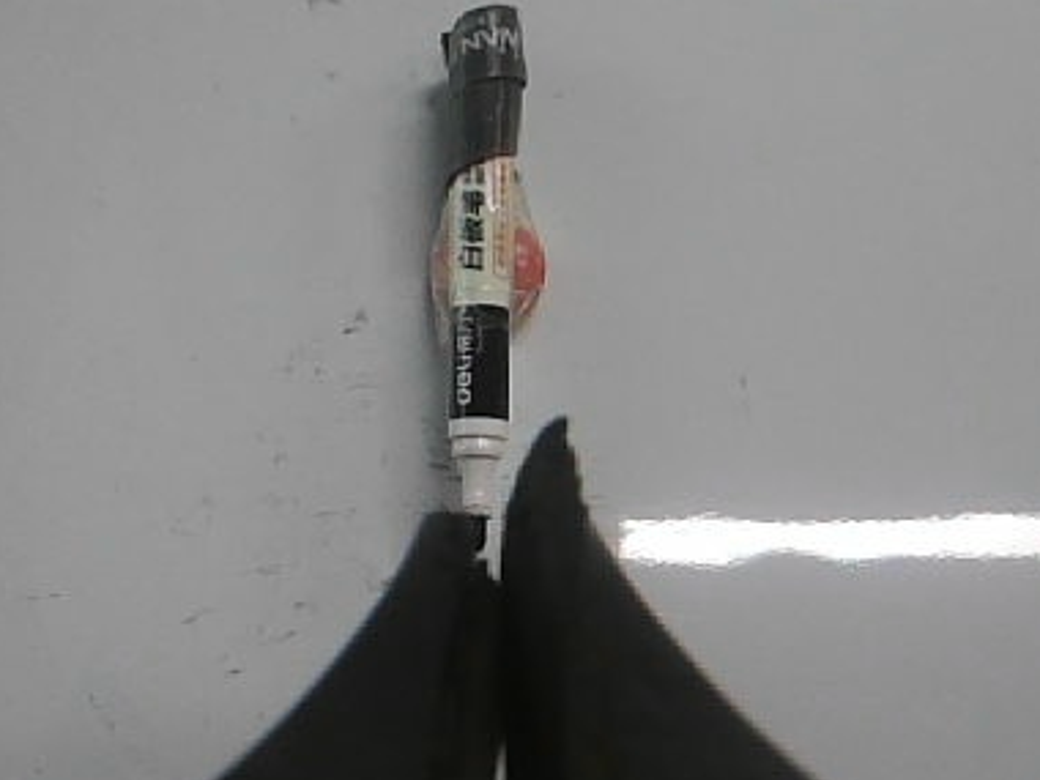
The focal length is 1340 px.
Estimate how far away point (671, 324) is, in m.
0.348
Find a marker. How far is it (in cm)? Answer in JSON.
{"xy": [488, 266], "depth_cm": 32.5}
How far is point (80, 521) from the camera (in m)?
0.338
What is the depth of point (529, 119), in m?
0.361
